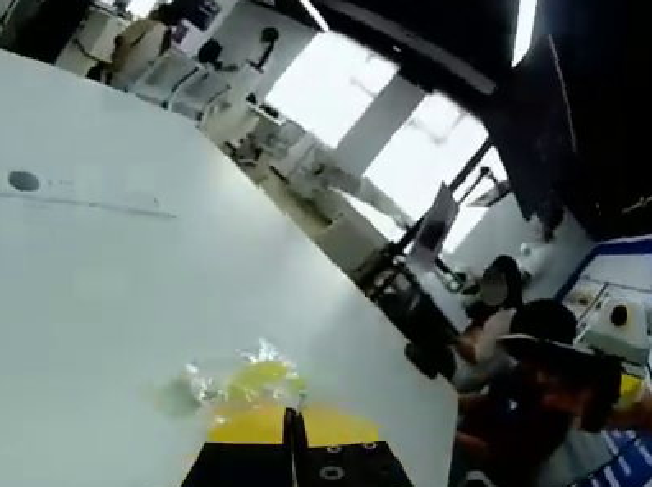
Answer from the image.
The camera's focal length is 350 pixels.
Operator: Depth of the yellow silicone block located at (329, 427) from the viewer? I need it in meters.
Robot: 0.086 m
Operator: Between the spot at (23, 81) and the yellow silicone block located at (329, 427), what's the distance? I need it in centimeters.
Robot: 77.9 cm
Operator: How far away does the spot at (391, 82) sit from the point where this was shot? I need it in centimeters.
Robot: 491.8 cm
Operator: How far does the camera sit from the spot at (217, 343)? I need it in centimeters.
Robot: 34.0 cm
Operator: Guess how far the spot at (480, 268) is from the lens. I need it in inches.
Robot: 172.4 in
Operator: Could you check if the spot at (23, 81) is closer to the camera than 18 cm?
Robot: no
